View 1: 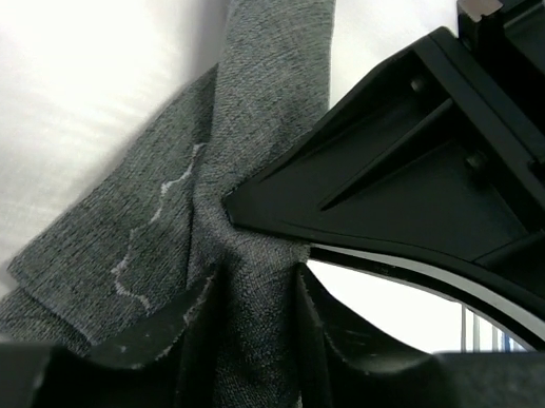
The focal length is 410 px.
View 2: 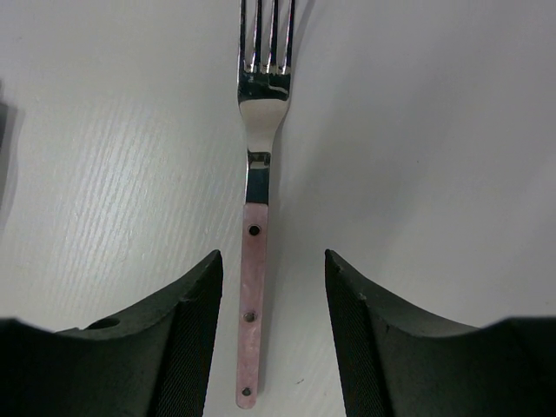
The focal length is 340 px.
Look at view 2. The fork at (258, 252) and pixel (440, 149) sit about 9.7 cm from each other.
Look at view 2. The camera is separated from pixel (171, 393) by 7.7 cm.
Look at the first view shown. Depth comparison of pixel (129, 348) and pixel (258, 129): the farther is pixel (258, 129).
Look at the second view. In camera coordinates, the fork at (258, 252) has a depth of 15.9 cm.
